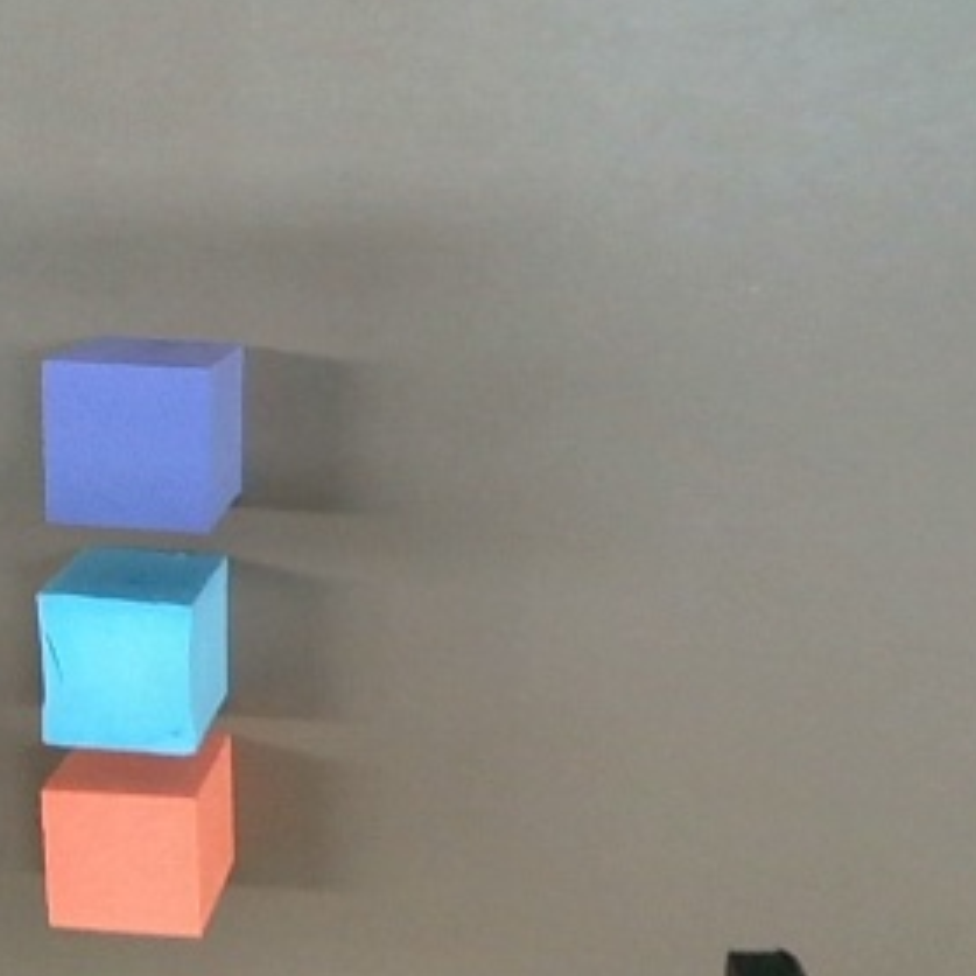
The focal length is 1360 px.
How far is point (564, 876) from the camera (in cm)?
57.7
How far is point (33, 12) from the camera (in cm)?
50.5
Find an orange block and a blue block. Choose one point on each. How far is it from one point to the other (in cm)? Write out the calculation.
Orange block: at (141, 837), depth ≈ 52.6 cm
Blue block: at (134, 620), depth ≈ 50.2 cm
Offset across the image ≈ 8.7 cm
Depth offset = 52.6 − 50.2 = 2.4 cm
Distance = √(offset across the image² + depth offset²) = √(8.7² + 2.4²) = 9.0 cm
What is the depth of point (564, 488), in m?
0.533
